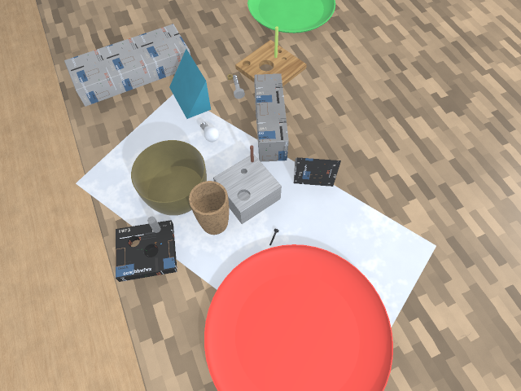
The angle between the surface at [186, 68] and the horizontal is 57°.
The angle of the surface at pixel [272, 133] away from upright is 90°.
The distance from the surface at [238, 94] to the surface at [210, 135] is 10.7 cm.
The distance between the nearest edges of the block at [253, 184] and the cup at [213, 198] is 0.7 cm.
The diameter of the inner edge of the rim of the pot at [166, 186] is 10.3 cm.
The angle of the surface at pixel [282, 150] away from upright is 0°.
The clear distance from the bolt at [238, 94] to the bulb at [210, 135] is 7.8 cm.
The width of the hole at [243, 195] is 1.9 cm.
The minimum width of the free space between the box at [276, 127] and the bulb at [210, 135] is 6.4 cm.
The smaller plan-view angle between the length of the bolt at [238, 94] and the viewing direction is 12°.
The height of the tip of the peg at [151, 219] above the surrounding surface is 3.2 cm.
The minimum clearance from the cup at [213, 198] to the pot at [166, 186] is 0.5 cm.
